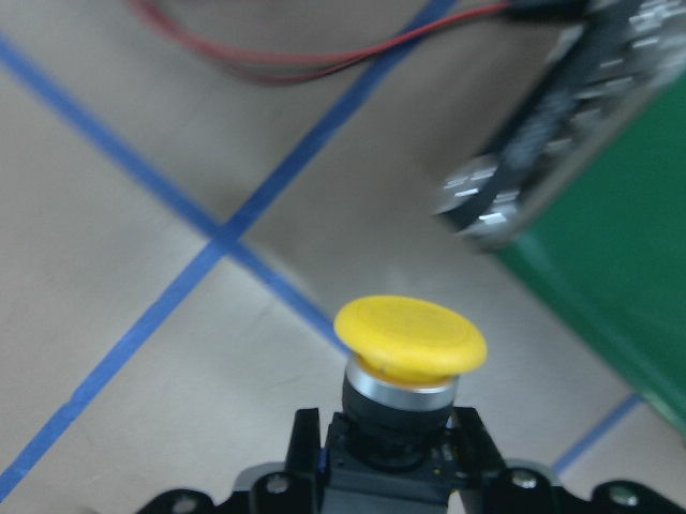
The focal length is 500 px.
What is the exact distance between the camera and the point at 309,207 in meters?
0.246

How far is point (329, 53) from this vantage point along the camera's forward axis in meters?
0.229

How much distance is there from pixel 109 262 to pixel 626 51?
24.5cm

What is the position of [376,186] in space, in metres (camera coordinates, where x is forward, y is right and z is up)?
(0.246, 0.015, 0.036)

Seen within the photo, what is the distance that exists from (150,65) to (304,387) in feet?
0.579

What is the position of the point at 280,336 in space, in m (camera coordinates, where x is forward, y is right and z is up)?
(0.262, -0.035, -0.041)

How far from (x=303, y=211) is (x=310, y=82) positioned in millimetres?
60

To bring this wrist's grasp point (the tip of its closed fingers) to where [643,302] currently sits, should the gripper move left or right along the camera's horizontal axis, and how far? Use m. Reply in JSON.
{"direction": "right", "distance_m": 0.103}

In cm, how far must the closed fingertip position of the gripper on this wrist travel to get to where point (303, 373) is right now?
11.4

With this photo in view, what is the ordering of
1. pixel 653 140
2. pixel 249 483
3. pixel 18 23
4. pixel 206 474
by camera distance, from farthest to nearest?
pixel 206 474, pixel 18 23, pixel 653 140, pixel 249 483

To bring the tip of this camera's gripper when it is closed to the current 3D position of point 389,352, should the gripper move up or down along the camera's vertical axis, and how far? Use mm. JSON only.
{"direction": "up", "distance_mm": 35}

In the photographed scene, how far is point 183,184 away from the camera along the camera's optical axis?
238 millimetres

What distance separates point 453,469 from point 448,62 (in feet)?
0.600

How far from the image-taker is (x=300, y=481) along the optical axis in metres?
0.114

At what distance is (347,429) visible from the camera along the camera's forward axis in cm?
13.0

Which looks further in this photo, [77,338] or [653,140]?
[77,338]

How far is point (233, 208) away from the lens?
0.243 m

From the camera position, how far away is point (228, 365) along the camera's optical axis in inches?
10.36

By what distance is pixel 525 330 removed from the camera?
0.891 ft

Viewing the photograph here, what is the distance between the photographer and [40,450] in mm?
266

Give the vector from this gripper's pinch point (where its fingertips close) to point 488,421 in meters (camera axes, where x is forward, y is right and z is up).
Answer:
(0.125, 0.069, -0.036)

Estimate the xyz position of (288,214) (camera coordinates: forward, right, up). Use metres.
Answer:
(0.246, -0.028, 0.022)

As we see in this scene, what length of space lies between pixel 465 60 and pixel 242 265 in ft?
0.480

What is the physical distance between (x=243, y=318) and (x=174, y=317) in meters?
0.035

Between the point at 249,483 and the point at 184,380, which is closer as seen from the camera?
the point at 249,483

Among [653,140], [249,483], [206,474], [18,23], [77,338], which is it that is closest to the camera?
[249,483]

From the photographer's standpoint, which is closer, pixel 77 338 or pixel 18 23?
pixel 18 23
